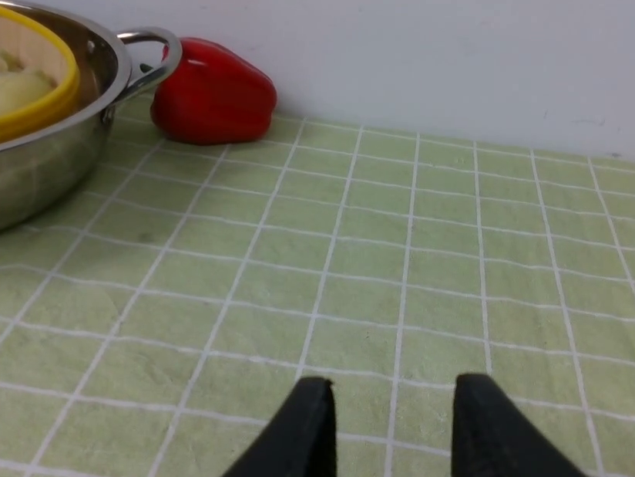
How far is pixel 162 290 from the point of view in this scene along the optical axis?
39.8 centimetres

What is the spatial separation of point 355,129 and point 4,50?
0.27 m

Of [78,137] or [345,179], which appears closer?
[78,137]

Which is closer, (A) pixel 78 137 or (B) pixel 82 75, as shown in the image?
(A) pixel 78 137

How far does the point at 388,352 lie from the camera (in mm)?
362

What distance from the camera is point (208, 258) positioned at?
42.7 centimetres

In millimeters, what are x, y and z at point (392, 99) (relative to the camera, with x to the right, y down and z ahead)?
(63, -116, 585)

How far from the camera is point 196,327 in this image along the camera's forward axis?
37.3cm

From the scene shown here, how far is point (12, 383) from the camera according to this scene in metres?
0.34

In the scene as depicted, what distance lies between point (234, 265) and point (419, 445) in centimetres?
16.5

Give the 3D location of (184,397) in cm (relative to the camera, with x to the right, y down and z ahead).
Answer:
(-6.1, 7.4, 33.1)

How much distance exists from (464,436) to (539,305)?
0.32 meters

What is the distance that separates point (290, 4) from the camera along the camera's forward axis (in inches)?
21.78

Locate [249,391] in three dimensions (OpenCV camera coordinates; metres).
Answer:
(-0.032, 0.073, 0.335)

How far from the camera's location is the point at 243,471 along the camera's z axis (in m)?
0.09

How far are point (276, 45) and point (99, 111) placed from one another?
200 mm

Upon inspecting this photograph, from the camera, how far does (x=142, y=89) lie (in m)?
0.47

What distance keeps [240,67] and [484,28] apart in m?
0.19

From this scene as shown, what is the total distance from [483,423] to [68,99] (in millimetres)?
414

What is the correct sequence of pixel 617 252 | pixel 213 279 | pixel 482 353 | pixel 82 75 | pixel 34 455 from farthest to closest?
pixel 82 75, pixel 617 252, pixel 213 279, pixel 482 353, pixel 34 455

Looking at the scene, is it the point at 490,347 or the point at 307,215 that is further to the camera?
the point at 307,215

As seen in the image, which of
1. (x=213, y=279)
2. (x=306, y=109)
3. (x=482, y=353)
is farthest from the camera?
(x=306, y=109)

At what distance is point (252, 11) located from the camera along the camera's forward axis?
0.56 metres
